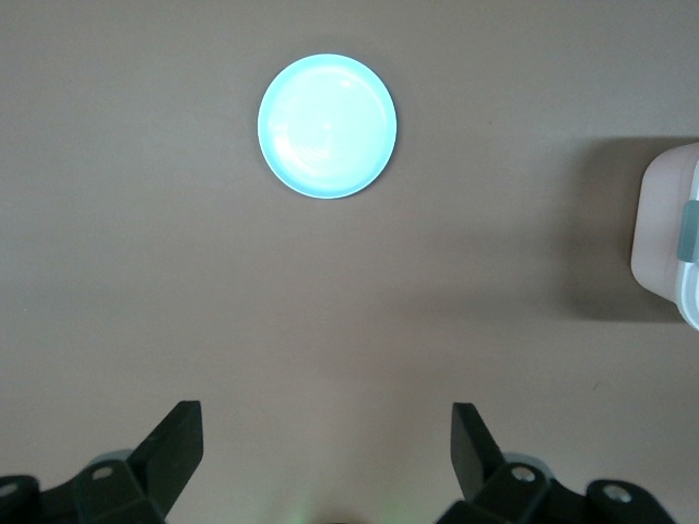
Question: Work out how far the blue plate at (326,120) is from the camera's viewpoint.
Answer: approximately 57.2 centimeters

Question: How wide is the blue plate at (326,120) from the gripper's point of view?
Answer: approximately 18.4 centimeters

